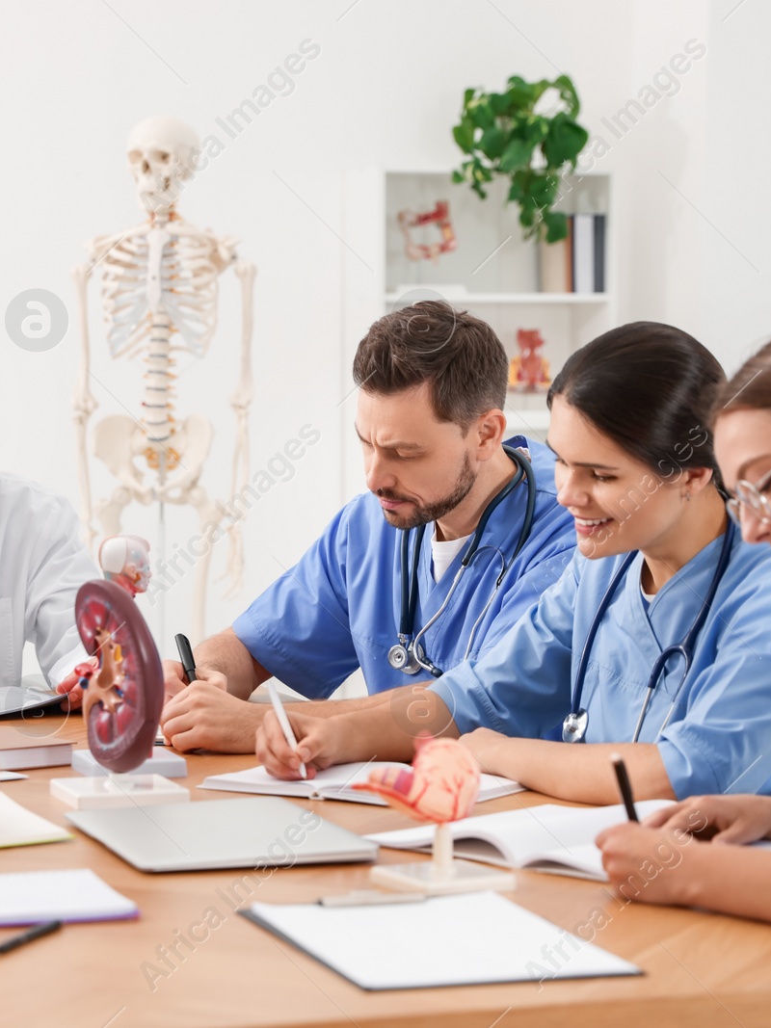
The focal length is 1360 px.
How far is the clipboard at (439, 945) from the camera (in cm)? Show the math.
Edges: (241, 912), (640, 973)
Actual span ≈ 36.7 cm
Span in pixels = √((640 - 241)² + (973 - 912)²) = 404 px
Distance = focal length × actual span / span in pixels = 1360 × 36.7 / 404 = 123.5 cm
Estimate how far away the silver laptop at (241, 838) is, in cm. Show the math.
Edges: (67, 816), (377, 853)
Actual span ≈ 36.3 cm
Span in pixels = √((377 - 67)² + (853 - 816)²) = 312 px
Distance = focal length × actual span / span in pixels = 1360 × 36.3 / 312 = 158.2 cm
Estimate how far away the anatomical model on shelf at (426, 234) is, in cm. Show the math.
Edges: (422, 211), (435, 260)
Actual span ≈ 18.4 cm
Span in pixels = √((435 - 422)² + (260 - 211)²) = 51 px
Distance = focal length × actual span / span in pixels = 1360 × 18.4 / 51 = 490.7 cm
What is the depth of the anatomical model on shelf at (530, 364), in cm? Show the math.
Edges: (530, 329), (530, 392)
Actual span ≈ 23.2 cm
Span in pixels = 392 - 329 = 63 px
Distance = focal length × actual span / span in pixels = 1360 × 23.2 / 63 = 500.8 cm
